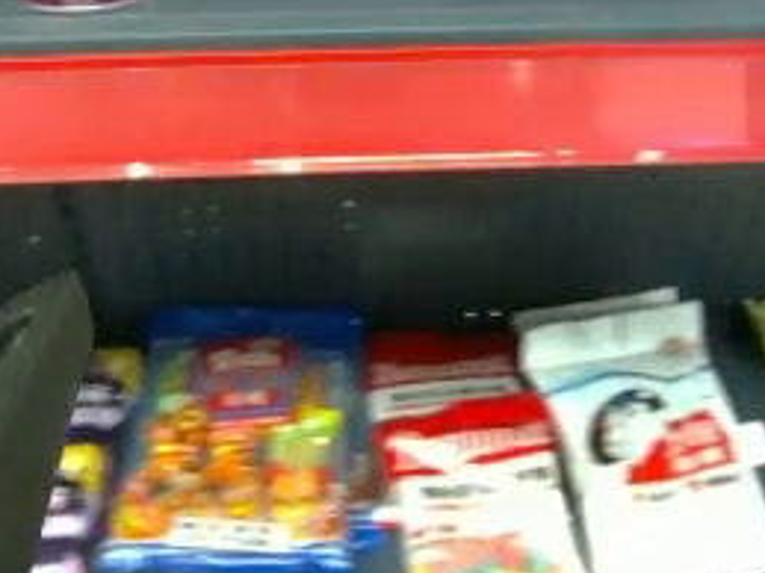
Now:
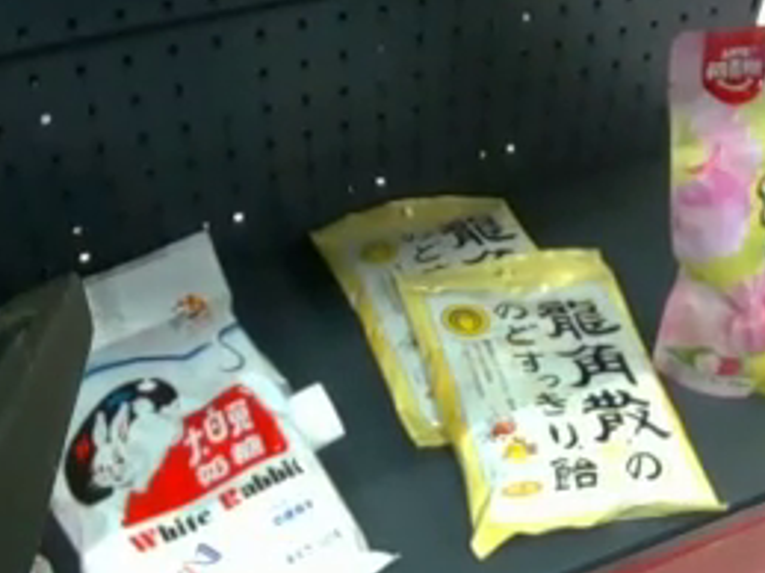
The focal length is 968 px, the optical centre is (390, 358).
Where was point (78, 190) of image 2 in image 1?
[604, 242]
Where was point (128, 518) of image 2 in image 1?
[626, 480]
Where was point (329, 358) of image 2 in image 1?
[755, 404]
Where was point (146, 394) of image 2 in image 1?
[644, 400]
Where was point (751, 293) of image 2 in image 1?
out of view
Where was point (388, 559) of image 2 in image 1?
out of view
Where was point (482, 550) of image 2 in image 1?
out of view
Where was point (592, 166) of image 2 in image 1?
out of view
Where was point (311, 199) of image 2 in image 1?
[757, 280]
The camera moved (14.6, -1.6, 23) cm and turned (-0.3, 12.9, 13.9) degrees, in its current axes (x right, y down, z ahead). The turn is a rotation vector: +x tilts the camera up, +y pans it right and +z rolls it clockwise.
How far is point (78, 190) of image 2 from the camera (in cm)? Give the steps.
In image 1: (604, 242)
Lens distortion: small
With the camera's turn undone = (604, 242) rotated by (0.3, -12.9, -13.9) degrees = (351, 218)
Shift in x = 351 − 78 = 273 px
Pixels from centre = 351 − 390 = -39 px
Depth = (focal length × move right − pixels from centre × move ahead) / shift = (968 × 14.6 − (-39) × 23) / 273 = (14132.8 − (-897)) / 273 = 15029.8 / 273 = 55.1 cm
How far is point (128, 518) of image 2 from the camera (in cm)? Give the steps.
In image 1: (626, 480)
Lens distortion: small
With the camera's turn undone = (626, 480) rotated by (0.3, -12.9, -13.9) degrees = (426, 439)
Shift in x = 426 − 128 = 298 px
Pixels from centre = 426 − 390 = 36 px
Depth = (focal length × move right − pixels from centre × move ahead) / shift = (968 × 14.6 − 36 × 23) / 298 = (14132.8 − 828) / 298 = 13304.8 / 298 = 44.6 cm
